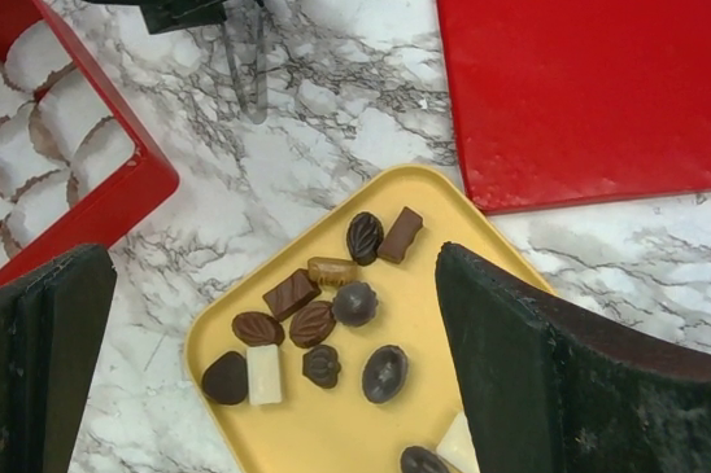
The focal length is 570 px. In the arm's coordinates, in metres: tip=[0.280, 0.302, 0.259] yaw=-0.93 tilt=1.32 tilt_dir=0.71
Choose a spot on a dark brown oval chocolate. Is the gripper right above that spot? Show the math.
Dark brown oval chocolate: pixel (258, 331)
Where the gripper would land: (383, 361)
Offset right in the image: about -0.081 m
Offset up in the image: about 0.025 m
Image right, in the arm's axes = (cos(yaw), sin(yaw)) = (cos(-0.93), sin(-0.93)) = (0.598, -0.802)
Image up, in the arm's axes = (-sin(yaw), cos(yaw)) = (0.802, 0.598)
Move = offset right * image right + offset up * image up = -0.081 * (0.598, -0.802) + 0.025 * (0.802, 0.598) = (-0.028, 0.080) m
Goal = tip + move = (0.280, 0.302) + (-0.028, 0.080) = (0.252, 0.382) m
Length of the move = sqrt((-0.028)^2 + 0.080^2) = 0.085 m
Lined up (within 0.02 m)? 0.085 >= 0.02, so no
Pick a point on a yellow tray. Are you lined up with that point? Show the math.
Yellow tray: pixel (317, 443)
Where the gripper would land: (383, 361)
Offset right in the image: about -0.048 m
Offset up in the image: about -0.044 m
Image right, in the arm's axes = (cos(yaw), sin(yaw)) = (cos(-0.93), sin(-0.93)) = (0.598, -0.802)
Image up, in the arm's axes = (-sin(yaw), cos(yaw)) = (0.802, 0.598)
Move = offset right * image right + offset up * image up = -0.048 * (0.598, -0.802) + (-0.044) * (0.802, 0.598) = (-0.064, 0.012) m
Goal = tip + move = (0.280, 0.302) + (-0.064, 0.012) = (0.216, 0.314) m
Length of the move = sqrt((-0.064)^2 + 0.012^2) = 0.065 m
Lined up (within 0.02 m)? 0.065 >= 0.02, so no
